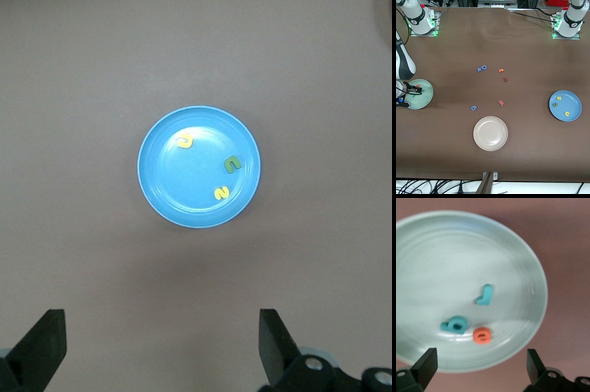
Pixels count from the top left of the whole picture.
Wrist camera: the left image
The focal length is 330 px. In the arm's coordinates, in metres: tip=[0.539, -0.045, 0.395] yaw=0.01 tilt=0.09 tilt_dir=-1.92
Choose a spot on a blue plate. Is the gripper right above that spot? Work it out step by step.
Blue plate: pixel (182, 189)
Spot straight below the gripper: (185, 188)
Error right in the image ≈ -0.006 m
Error up in the image ≈ -0.001 m
Image right, in the arm's axes = (cos(yaw), sin(yaw)) = (cos(0.01), sin(0.01)) = (1.000, 0.010)
Image up, in the arm's axes = (-sin(yaw), cos(yaw)) = (-0.010, 1.000)
Move = error right × image right + error up × image up = -0.006 × (1.000, 0.010) + (-0.001) × (-0.010, 1.000) = (-0.006, -0.001) m
Target = tip + move = (0.539, -0.045) + (-0.006, -0.001) = (0.533, -0.046) m
Distance to move = √((-0.006)² + (-0.001)²) = 0.006 m
Lined up (within 0.02 m)? 0.006 < 0.02, so yes
